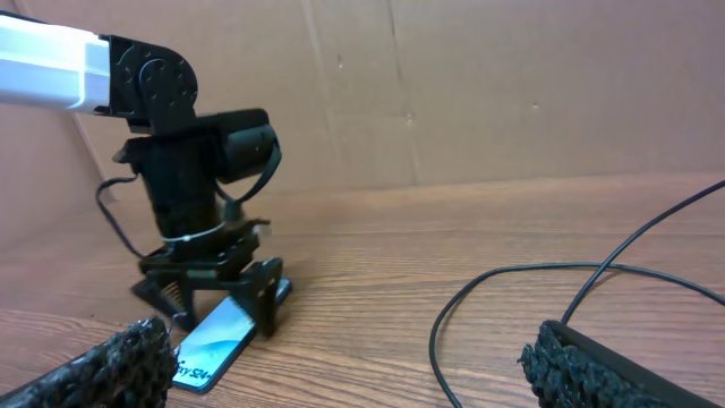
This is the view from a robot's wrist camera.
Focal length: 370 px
**Depth reading at pixel (419, 113)?**
around 600mm

**How far does pixel (198, 274) sit from pixel (419, 113)?**
around 418mm

**Which is nearest the camera out of pixel (84, 34) and pixel (503, 338)?**
pixel (84, 34)

**In this picture, how far from the camera is pixel (441, 49)?**
around 547mm

**What's the camera depth reading for pixel (213, 57)?**
around 690mm

**Okay, pixel (198, 274) versus pixel (114, 285): which one's closer to the camera?**
pixel (198, 274)

**how far is pixel (84, 34) from pixel (213, 57) in real life**
around 473mm

